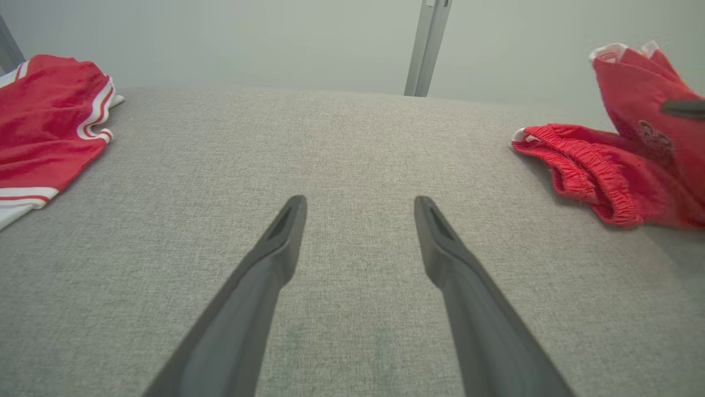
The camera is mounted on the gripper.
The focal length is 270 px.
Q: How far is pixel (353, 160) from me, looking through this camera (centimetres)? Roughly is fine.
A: 26 centimeters.
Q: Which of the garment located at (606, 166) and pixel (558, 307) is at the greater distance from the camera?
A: I'd go with the garment located at (606, 166).
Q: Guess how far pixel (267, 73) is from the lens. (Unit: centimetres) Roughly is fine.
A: The depth is 69 centimeters.
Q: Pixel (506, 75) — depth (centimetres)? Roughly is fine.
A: About 74 centimeters.
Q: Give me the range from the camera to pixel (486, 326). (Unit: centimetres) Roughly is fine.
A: I'd say 6 centimeters.
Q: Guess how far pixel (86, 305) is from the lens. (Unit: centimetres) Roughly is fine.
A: Roughly 15 centimeters from the viewpoint.
